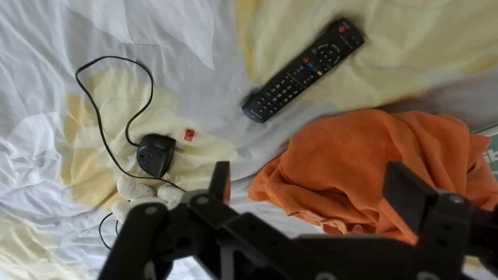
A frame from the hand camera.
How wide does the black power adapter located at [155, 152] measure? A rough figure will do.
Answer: 3 inches
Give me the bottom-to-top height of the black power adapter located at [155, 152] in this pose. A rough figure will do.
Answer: 1 inch
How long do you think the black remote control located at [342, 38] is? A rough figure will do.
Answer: 8 inches
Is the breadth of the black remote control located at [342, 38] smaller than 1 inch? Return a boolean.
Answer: False
